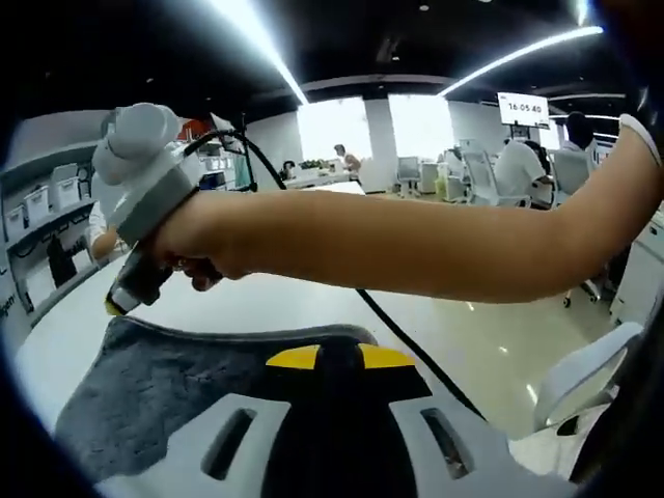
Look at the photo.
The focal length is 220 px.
**Question:** In this image, which is closer: point (187, 409) or point (424, 121)?
A) point (424, 121) B) point (187, 409)
**Answer:** B) point (187, 409)

**Question:** 0.047 m — is point (187, 389) closer than that to the camera?
A) Yes B) No
**Answer:** B) No

**Question:** Please report the distance between the lens and point (150, 302).
A) 0.06 m B) 0.13 m
**Answer:** B) 0.13 m

**Question:** Along the viewing direction, how far away is point (276, 126)?
A) 4.85 m B) 2.43 m C) 3.43 m D) 6.84 m
**Answer:** A) 4.85 m

**Question:** i need the depth for point (479, 119)
A) 8.09 m B) 4.39 m
**Answer:** B) 4.39 m

**Question:** Estimate how far from the lens point (403, 155) is.
A) 4.95 m B) 2.59 m
**Answer:** A) 4.95 m

**Question:** Say how far point (187, 409) is from point (150, 302).
A) 0.05 m B) 0.09 m
**Answer:** B) 0.09 m

